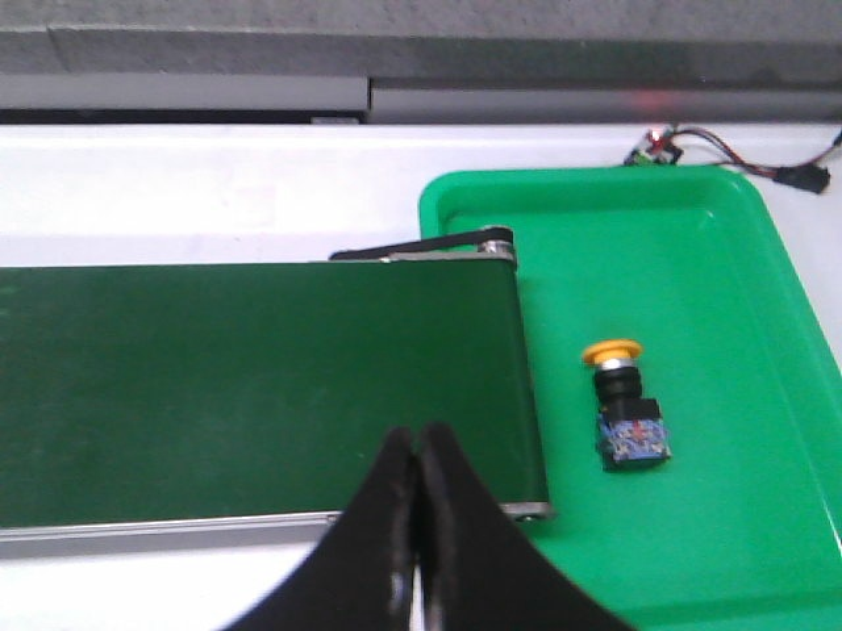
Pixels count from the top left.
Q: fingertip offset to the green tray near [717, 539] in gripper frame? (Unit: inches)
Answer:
right 6.8 in, down 7.7 in, forward 8.5 in
